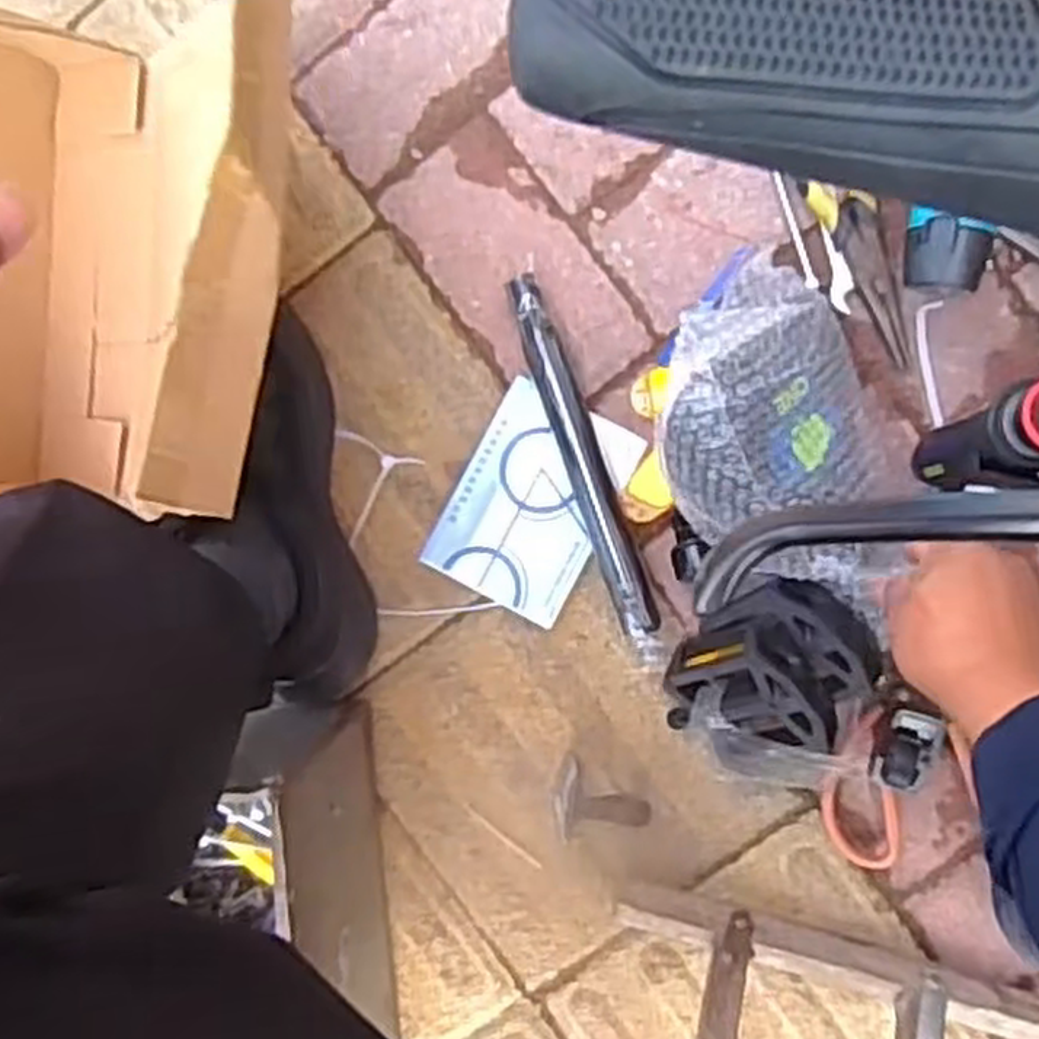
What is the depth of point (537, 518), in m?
0.726
